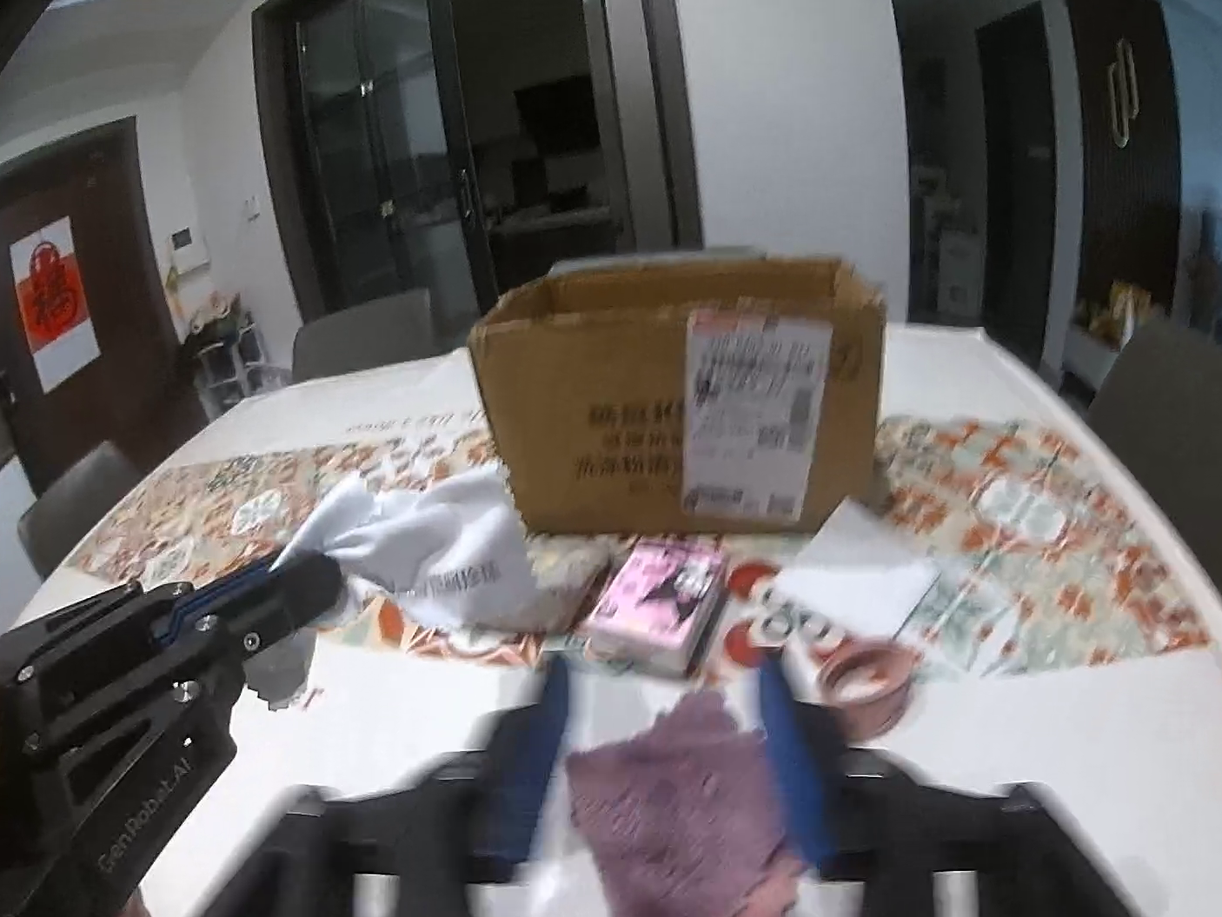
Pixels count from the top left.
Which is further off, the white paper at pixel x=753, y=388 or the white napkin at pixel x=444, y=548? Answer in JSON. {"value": "white paper"}
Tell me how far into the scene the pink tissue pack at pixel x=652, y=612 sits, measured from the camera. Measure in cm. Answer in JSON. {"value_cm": 25.7}
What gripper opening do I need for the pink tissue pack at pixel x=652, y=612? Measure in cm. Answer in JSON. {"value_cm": 5.6}
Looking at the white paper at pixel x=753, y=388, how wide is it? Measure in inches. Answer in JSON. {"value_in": 2.9}
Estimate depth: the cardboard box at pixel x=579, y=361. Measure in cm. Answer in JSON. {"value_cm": 27.8}
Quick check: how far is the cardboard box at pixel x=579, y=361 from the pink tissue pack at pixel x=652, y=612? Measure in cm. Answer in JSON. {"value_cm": 13.8}
